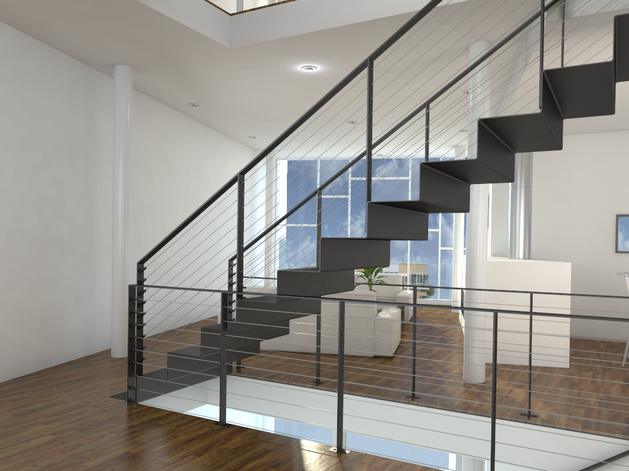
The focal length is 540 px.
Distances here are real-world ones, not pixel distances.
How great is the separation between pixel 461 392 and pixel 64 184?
3.31m

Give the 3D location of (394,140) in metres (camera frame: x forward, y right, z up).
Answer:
(7.52, 1.10, 1.51)

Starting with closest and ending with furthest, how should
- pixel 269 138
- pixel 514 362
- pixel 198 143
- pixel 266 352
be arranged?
pixel 514 362, pixel 266 352, pixel 198 143, pixel 269 138

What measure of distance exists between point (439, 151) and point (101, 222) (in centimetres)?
539

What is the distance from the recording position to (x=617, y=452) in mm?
2822

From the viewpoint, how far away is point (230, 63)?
172 inches

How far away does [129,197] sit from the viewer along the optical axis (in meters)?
4.52

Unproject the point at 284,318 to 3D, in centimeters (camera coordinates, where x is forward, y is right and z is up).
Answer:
(328, -18, -41)

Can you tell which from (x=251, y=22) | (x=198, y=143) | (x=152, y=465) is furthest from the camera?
(x=198, y=143)

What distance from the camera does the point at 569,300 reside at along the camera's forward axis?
171 inches

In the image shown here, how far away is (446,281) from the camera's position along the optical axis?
29.2 ft

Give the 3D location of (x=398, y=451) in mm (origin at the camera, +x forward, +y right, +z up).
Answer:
(4316, 669, -1603)

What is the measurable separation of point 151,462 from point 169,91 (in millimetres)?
3808

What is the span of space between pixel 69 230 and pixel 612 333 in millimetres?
5402

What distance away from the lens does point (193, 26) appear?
3.69 m

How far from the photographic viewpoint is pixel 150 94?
5.34 metres

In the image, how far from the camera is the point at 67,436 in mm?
2661

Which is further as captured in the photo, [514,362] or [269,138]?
[269,138]

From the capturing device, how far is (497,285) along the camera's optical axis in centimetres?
447

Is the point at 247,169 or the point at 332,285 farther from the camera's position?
the point at 332,285

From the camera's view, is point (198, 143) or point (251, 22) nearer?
point (251, 22)

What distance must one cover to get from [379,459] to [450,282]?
673cm

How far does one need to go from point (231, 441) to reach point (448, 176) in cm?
170
